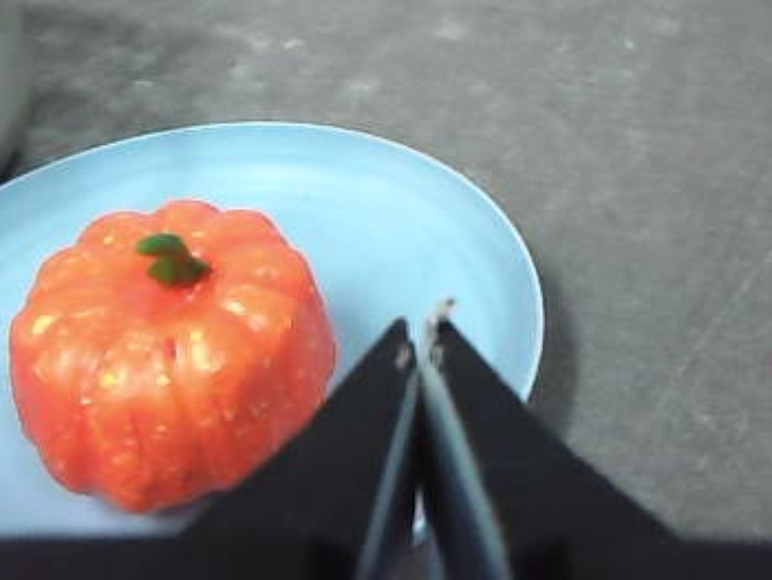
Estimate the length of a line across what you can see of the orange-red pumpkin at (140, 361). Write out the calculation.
Physical size ≈ 7.5 cm
Opposite edges: (19, 413), (315, 288)
Size in the image = √((315 - 19)² + (413 - 288)²) = 321 px
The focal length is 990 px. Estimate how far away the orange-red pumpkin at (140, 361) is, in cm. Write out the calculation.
Distance from the camera = focal length × physical size / size in the image = 990 × 7.5 / 321 = 23.1 cm
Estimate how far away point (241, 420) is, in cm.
22.6
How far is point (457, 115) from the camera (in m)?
0.409
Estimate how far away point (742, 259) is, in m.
0.327
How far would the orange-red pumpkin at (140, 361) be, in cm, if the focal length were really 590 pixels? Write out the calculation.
Distance from the camera = focal length × physical size / size in the image = 590 × 7.5 / 321 = 13.8 cm
